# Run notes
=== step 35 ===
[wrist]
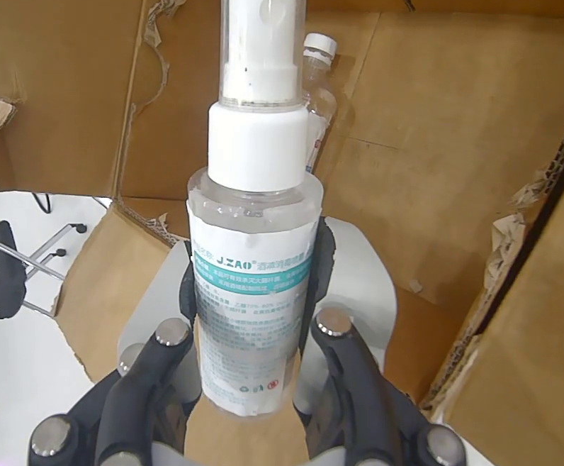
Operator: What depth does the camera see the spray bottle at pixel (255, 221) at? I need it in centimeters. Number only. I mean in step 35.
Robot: 8.4
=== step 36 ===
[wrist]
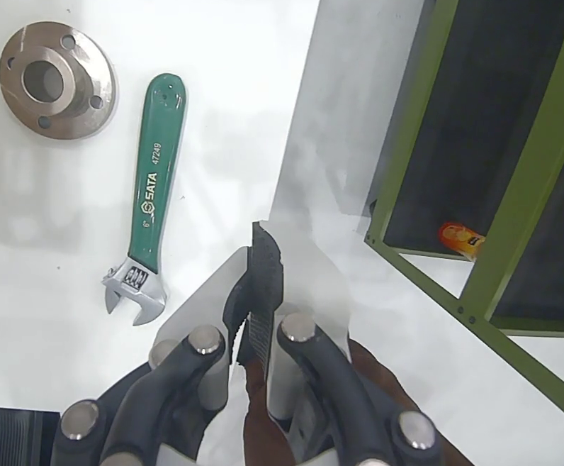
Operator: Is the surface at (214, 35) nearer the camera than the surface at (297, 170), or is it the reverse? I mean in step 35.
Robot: surface at (297, 170)
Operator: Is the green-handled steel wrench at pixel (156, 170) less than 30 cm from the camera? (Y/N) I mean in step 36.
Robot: Y
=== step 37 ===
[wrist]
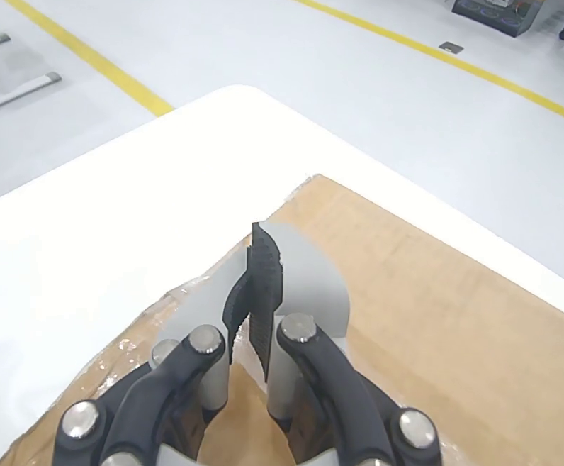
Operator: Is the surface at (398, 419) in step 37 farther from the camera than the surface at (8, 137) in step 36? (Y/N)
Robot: N
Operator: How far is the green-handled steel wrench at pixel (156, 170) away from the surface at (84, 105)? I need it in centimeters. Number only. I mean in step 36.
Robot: 4.8
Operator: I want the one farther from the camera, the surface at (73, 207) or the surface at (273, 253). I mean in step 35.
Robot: surface at (73, 207)
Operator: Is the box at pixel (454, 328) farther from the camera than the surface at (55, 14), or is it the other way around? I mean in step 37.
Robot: surface at (55, 14)
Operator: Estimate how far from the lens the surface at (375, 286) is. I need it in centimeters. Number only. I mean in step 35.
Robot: 9.2
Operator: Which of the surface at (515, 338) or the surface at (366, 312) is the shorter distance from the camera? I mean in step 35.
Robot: surface at (366, 312)
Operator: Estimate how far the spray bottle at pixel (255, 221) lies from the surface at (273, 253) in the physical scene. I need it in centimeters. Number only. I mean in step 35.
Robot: 1.0
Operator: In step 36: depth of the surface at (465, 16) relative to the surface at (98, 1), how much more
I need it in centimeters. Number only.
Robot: 51.1
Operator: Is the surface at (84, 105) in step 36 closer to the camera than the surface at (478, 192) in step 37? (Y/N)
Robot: Y
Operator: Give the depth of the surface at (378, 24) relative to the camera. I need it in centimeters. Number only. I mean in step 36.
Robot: 77.4
